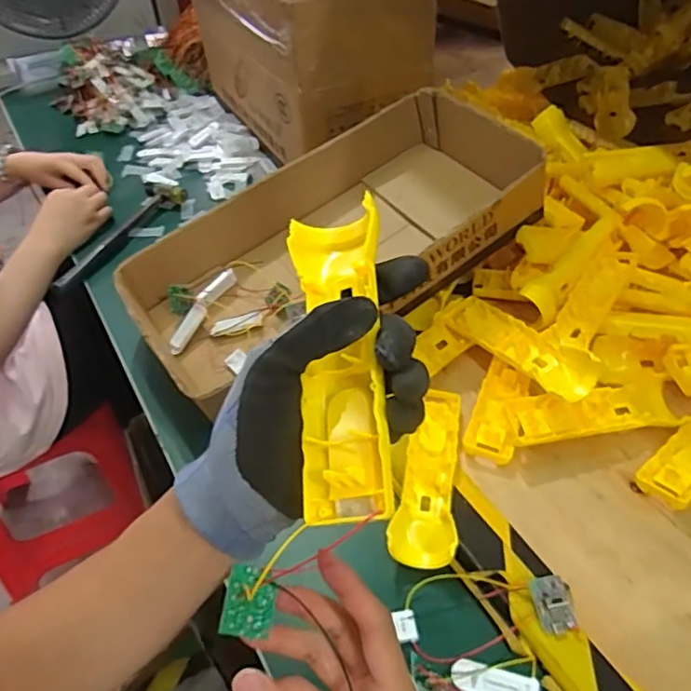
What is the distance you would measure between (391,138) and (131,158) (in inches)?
18.34

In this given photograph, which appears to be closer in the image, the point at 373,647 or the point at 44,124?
the point at 373,647

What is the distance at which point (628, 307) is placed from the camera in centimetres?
59.3

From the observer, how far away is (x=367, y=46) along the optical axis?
2.318ft

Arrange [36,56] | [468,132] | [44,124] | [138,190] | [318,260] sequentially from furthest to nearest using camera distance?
[36,56]
[44,124]
[138,190]
[468,132]
[318,260]

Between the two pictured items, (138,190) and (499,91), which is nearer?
(138,190)

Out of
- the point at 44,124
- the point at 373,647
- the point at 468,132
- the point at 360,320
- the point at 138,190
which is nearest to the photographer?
the point at 360,320

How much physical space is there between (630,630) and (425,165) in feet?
1.744

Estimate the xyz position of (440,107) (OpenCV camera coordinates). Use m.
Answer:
(0.110, -0.274, 0.677)

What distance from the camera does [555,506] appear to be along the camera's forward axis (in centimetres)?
48.1

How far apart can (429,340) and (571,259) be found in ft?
0.574

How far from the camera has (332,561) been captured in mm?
303

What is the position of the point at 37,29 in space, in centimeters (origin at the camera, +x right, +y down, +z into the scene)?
(-61.5, -63.2, 117.3)

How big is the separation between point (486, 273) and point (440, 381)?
16.3cm

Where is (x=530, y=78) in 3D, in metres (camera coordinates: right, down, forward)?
(0.289, -0.417, 0.918)

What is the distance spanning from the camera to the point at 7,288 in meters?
0.712

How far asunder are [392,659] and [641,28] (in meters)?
1.124

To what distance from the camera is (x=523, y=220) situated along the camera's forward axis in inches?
24.00

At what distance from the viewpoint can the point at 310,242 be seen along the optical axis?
0.328 metres

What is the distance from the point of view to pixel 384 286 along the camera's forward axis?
11.82 inches

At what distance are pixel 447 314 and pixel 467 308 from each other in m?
0.021

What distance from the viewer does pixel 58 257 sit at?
0.767 m

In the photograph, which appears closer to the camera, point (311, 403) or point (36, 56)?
point (311, 403)
